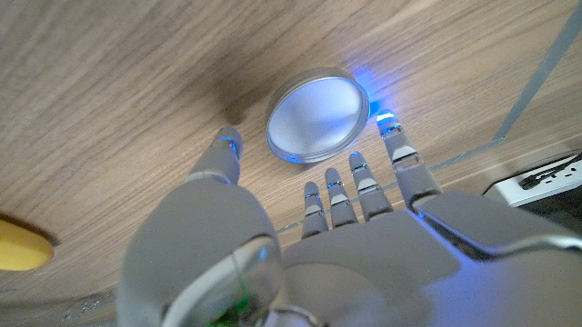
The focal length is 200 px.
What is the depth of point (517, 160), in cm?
34.7
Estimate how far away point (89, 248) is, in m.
0.274
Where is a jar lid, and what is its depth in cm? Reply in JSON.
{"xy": [318, 115], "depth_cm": 16.1}
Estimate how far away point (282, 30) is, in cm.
11.3
